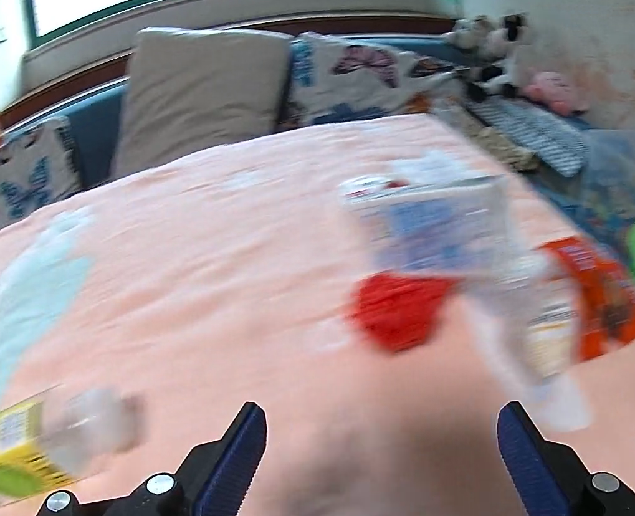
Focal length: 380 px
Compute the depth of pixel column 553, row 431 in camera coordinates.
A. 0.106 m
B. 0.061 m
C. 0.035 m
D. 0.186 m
D. 0.186 m

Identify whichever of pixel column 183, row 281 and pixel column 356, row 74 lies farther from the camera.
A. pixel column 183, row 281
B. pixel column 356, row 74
B. pixel column 356, row 74

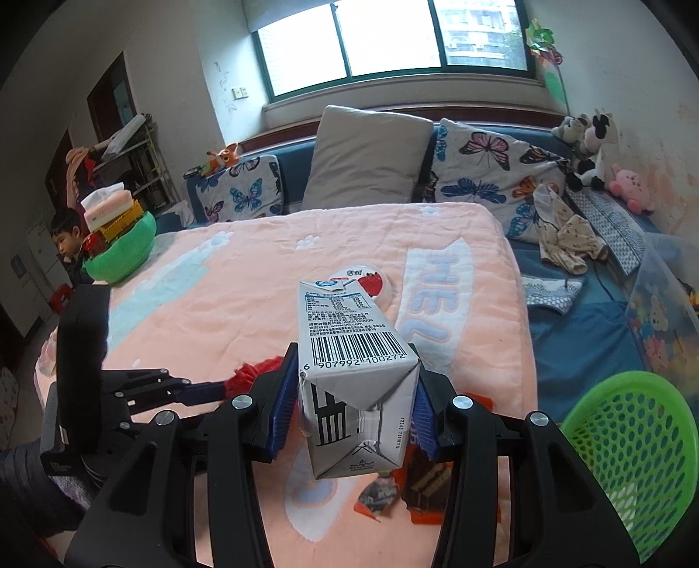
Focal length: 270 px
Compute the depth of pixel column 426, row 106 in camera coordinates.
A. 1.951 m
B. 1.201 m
B. 1.201 m

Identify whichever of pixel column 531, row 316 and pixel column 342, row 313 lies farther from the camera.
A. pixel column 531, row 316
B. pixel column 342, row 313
A. pixel column 531, row 316

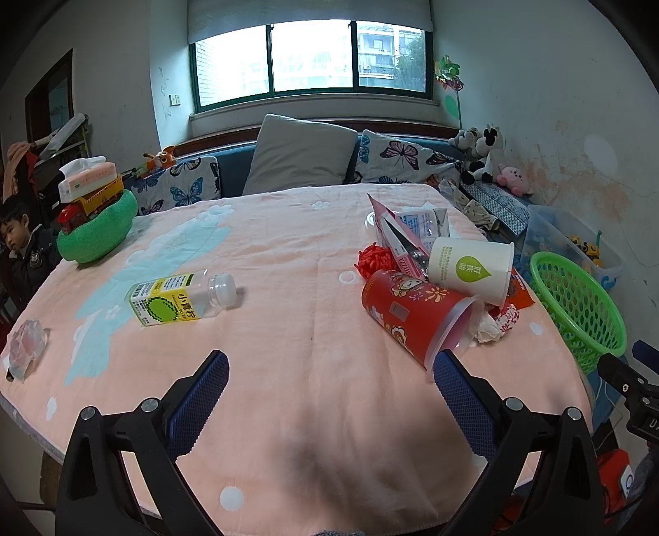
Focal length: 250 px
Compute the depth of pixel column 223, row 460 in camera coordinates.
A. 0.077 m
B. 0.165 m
B. 0.165 m

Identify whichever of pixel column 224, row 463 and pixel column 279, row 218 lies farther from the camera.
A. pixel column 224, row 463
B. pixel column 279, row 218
B. pixel column 279, row 218

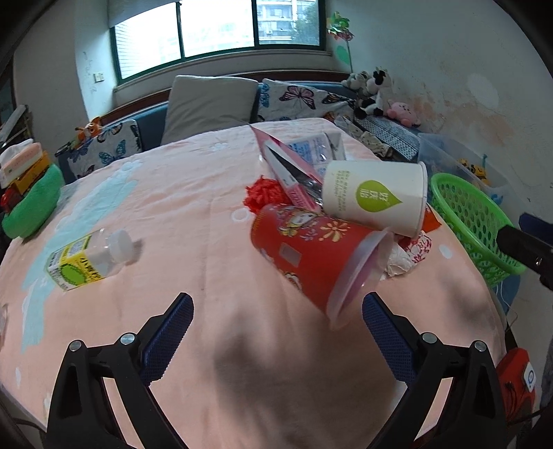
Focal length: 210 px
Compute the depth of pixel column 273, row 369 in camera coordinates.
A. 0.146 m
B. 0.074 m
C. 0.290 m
A. 0.146 m

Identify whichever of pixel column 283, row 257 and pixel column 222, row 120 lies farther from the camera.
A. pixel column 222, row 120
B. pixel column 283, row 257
A. pixel column 222, row 120

